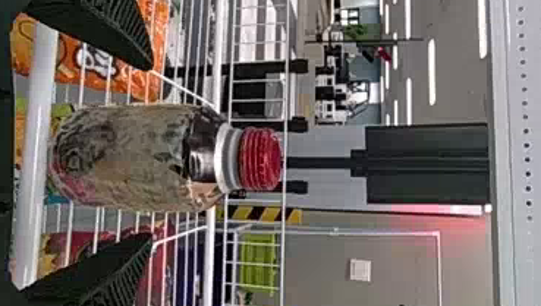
Query: Could you estimate how far the spot at (475, 281) is from the camera?
Result: About 1.75 m.
Query: Is the spot at (430, 160) more than 2 m from where the picture was taken? (yes/no)
Result: No.
Query: If I'm looking through this camera, how far away is the spot at (447, 0)?
Result: About 4.91 m.
